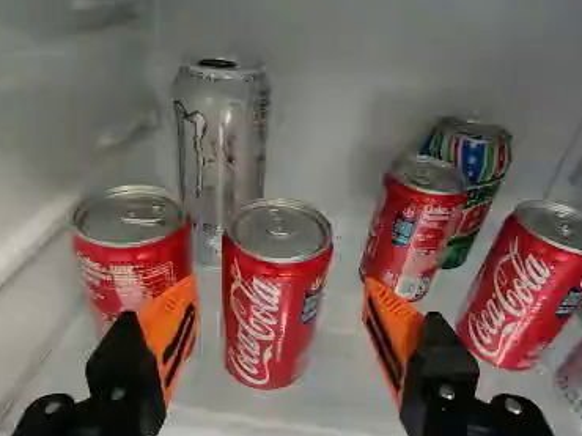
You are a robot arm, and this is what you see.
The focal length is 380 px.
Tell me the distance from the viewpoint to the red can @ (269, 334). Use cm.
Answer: 19.4 cm
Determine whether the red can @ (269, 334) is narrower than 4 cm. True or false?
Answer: false
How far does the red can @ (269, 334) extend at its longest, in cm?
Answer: 10.9 cm
